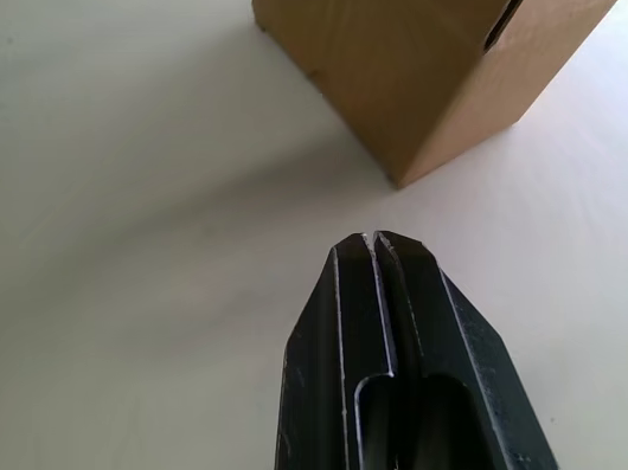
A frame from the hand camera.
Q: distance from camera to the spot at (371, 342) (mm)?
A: 64mm
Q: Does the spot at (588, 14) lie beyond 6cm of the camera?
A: yes
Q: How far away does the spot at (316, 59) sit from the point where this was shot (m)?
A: 0.173m
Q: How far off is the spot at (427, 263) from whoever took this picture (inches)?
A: 3.0in
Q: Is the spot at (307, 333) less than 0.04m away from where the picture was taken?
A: no
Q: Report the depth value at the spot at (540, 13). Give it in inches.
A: 4.6in
